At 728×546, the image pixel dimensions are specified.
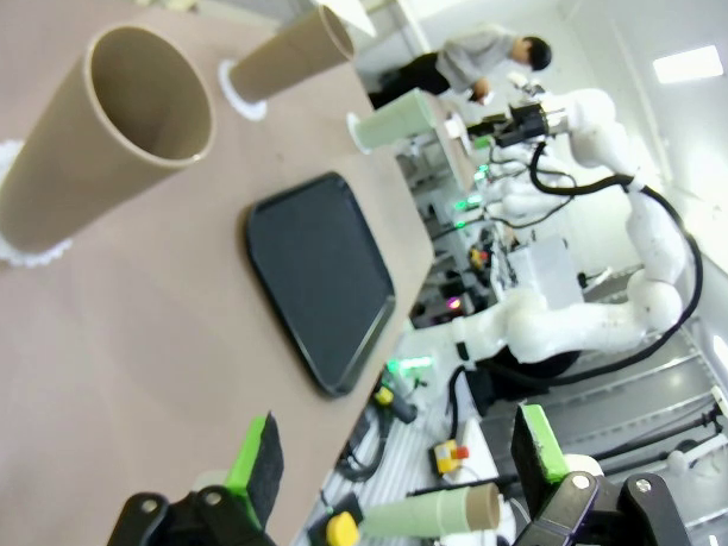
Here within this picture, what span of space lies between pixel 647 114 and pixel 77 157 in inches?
172.53

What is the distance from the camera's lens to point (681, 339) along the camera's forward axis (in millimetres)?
3538

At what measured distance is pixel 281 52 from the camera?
48.9cm

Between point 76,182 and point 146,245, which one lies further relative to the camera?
point 146,245

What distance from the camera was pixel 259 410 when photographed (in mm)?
408

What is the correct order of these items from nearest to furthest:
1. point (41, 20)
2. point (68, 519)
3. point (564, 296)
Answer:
1. point (68, 519)
2. point (41, 20)
3. point (564, 296)

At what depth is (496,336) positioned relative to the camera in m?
0.993

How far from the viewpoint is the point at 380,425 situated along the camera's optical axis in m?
0.914

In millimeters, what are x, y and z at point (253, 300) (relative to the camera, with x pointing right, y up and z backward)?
(-117, -29, -454)

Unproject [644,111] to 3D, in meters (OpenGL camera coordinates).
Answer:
(2.637, 1.523, -3.295)

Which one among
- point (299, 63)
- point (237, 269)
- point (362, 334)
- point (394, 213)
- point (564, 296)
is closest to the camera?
point (237, 269)

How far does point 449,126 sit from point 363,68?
2331mm

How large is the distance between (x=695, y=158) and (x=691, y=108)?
0.431m

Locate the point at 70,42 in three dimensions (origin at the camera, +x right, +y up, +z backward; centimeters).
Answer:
(-27.5, 21.8, -30.0)

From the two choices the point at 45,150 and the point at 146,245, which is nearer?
the point at 45,150

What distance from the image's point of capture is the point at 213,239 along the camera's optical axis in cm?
42.4

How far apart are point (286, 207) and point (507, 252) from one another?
7.918 feet

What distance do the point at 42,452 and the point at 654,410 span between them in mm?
3959

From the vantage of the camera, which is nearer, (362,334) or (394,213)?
(362,334)

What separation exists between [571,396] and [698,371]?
1.295 m

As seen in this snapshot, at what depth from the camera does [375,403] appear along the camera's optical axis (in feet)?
3.052

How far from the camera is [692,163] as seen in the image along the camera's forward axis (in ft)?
9.271

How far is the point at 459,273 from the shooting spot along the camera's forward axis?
98.47 inches
